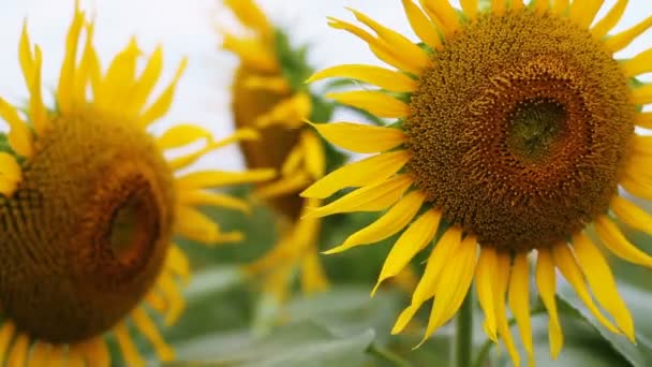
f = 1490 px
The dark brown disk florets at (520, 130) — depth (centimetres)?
96.2 cm or so.

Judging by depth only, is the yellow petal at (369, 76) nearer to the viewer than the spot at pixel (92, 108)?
Yes

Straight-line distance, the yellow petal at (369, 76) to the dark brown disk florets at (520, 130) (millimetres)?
About 104 mm apart.

